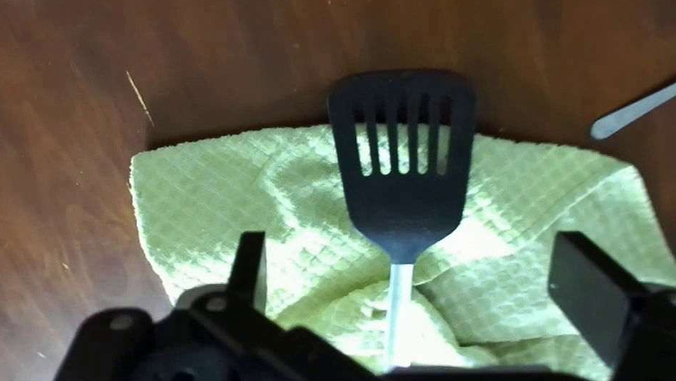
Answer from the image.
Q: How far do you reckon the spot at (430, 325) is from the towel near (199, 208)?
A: That's roughly 16.6 centimeters.
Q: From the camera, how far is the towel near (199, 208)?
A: The depth is 31.8 centimeters.
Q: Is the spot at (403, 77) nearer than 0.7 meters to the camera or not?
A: yes
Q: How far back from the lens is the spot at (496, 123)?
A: Somewhere near 32.6 centimeters.
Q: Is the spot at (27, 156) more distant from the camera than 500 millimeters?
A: no
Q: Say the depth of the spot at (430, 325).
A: Around 34.8 centimeters.
